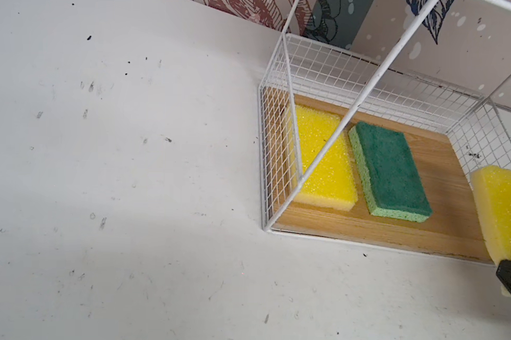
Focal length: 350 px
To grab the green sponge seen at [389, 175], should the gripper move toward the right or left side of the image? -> right
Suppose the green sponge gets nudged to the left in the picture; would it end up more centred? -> yes
